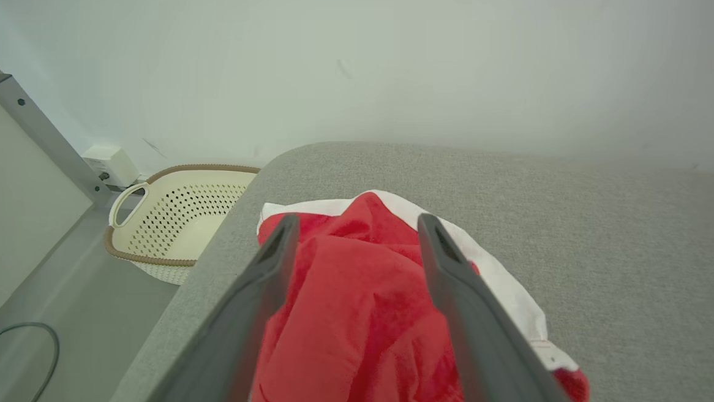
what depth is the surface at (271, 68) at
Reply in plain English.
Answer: 40.3 cm.
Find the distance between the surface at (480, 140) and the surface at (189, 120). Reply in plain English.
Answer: roughly 46.4 cm
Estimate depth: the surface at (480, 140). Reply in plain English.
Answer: 42.0 cm, roughly.
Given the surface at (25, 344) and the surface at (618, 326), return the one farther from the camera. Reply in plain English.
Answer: It's the surface at (25, 344).
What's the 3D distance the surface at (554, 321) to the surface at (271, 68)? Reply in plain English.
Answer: That's roughly 41.4 cm.
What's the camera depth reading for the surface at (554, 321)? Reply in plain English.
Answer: Somewhere near 16.3 cm.
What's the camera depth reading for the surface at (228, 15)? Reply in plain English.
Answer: 36.4 cm.
